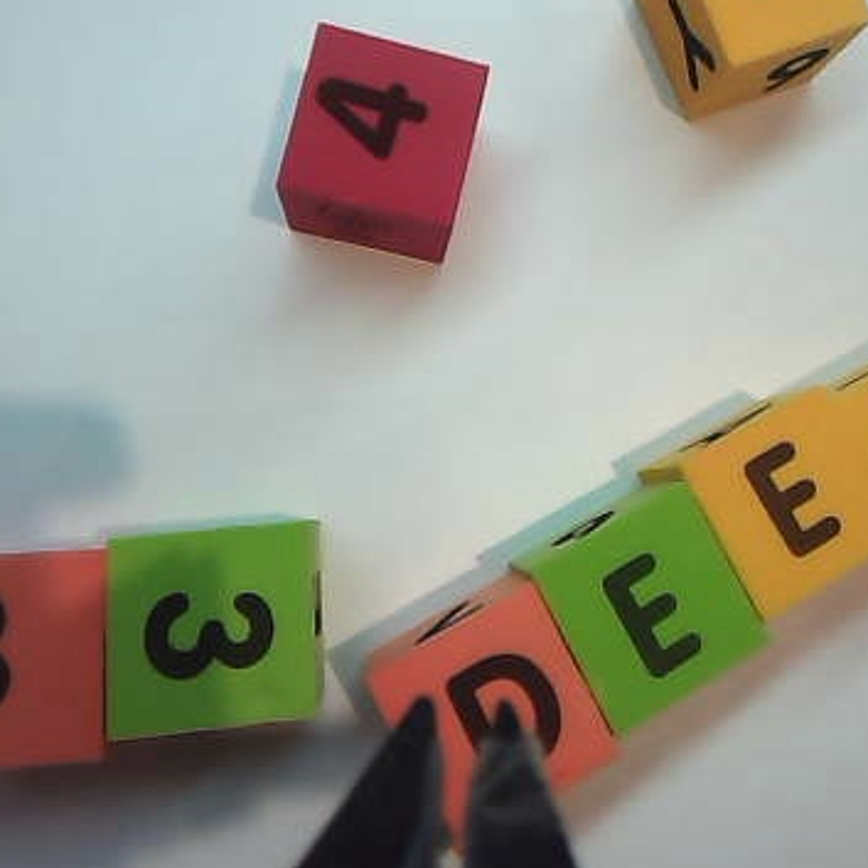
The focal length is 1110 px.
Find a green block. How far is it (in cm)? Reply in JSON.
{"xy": [652, 608], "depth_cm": 30.6}
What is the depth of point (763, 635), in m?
0.310
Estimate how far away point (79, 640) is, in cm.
27.9
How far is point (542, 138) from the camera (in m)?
0.378
